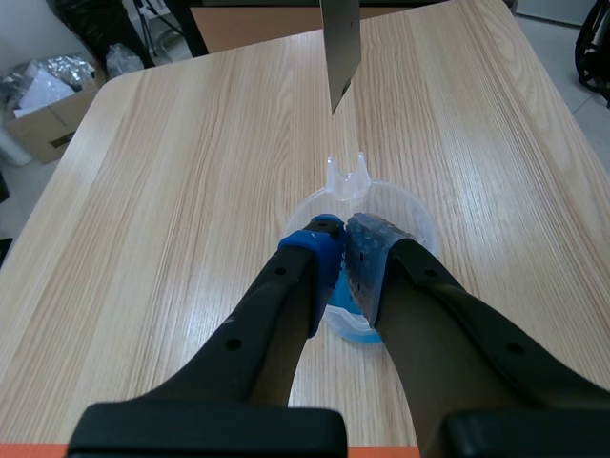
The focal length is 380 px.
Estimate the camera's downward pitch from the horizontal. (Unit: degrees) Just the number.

52

